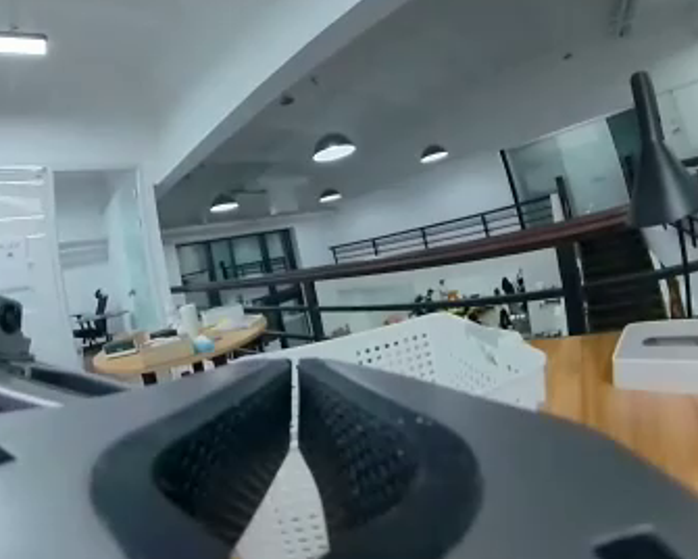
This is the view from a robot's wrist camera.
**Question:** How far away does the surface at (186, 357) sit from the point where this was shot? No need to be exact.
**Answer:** 1.26 meters

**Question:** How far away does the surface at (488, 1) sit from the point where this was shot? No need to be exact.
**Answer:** 2.59 meters

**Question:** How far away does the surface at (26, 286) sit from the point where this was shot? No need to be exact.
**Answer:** 1.94 meters

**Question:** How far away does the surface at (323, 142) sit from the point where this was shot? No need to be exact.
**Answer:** 3.38 meters

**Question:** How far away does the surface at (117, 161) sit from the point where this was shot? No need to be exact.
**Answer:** 2.54 meters

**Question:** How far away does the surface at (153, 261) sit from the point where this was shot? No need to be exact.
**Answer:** 2.89 meters

